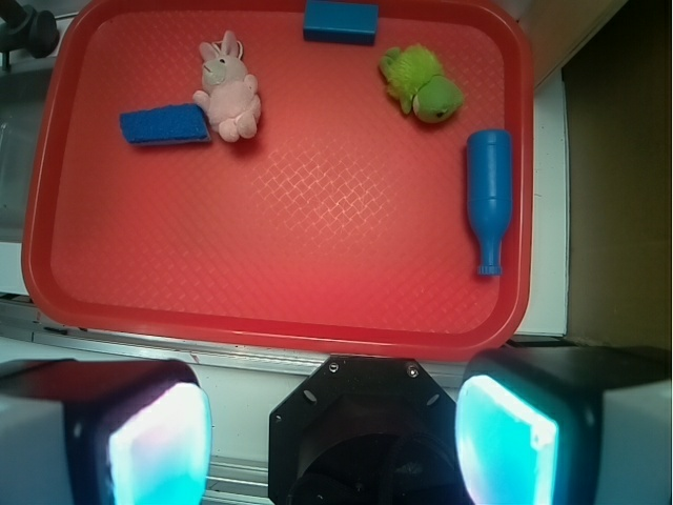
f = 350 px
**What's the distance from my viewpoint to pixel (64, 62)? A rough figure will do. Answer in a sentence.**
Pixel (64, 62) appears at a camera distance of 287 mm.

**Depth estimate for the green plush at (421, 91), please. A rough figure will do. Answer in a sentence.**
From the lens, the green plush at (421, 91) is about 264 mm away.

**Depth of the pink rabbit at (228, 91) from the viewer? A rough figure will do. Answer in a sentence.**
In camera coordinates, the pink rabbit at (228, 91) has a depth of 265 mm.

